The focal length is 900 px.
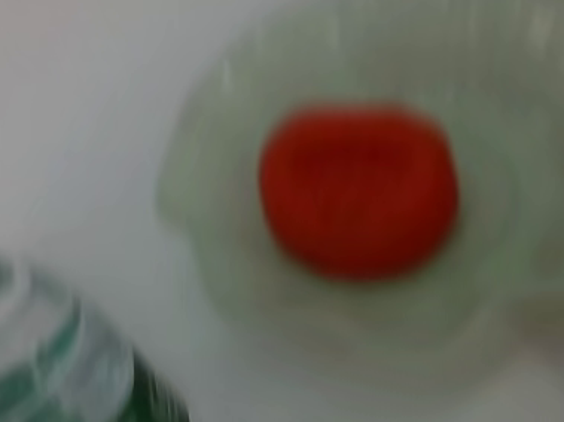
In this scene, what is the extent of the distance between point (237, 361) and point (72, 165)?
0.161 metres

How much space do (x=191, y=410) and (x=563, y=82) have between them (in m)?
0.223

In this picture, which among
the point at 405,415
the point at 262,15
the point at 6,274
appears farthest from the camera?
the point at 262,15

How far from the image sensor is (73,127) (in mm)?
501

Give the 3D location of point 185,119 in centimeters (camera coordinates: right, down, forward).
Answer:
(-4.4, -4.2, 42.3)

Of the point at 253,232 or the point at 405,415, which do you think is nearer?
the point at 405,415

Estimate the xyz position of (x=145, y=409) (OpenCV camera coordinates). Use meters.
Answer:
(-0.047, 0.069, 0.315)

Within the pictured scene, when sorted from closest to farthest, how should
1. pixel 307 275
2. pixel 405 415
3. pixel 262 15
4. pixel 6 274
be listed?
1. pixel 6 274
2. pixel 405 415
3. pixel 307 275
4. pixel 262 15

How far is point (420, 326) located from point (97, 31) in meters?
0.286

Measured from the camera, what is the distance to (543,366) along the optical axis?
13.54 inches

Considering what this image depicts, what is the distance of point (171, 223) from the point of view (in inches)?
17.24

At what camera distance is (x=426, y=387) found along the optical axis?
13.86 inches

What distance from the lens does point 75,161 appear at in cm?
48.5

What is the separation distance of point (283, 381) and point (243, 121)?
124 mm

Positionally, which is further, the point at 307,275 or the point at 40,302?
the point at 307,275

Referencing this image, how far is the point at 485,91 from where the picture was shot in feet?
1.398

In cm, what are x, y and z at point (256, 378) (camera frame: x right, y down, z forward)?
(-1.1, 7.0, 37.6)

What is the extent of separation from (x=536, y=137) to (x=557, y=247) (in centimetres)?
6.0

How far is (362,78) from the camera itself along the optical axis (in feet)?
1.457

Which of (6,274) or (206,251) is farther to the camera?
(206,251)

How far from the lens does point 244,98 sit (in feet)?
1.389

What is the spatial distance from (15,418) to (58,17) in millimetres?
338

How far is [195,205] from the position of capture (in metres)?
0.430
